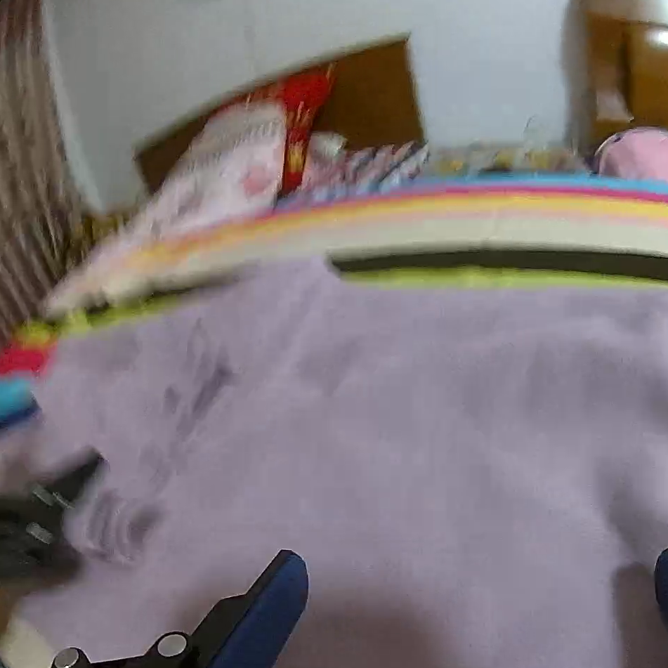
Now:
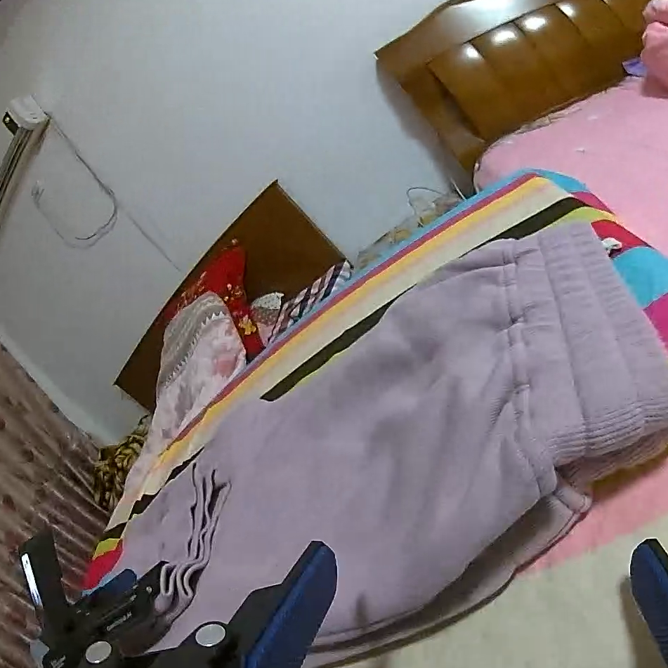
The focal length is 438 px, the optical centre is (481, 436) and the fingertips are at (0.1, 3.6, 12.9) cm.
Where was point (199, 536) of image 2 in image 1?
[168, 446]
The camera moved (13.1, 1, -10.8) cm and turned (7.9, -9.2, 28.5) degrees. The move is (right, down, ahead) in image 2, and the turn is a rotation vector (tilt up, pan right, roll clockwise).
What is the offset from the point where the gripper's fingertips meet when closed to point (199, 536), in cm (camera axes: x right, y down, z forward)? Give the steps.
In image 1: (168, 446)
Lens distortion: too large to triangulate
Depth ~ 27.8 cm
Right of the camera ~ -21.7 cm
Down from the camera ~ 7.8 cm
Offset = (right, down, depth) - fingertips = (-21.7, 7.8, 27.8) - (0.1, 3.6, 12.9) = (-21.8, 4.2, 14.9) cm
Between the fingers? no
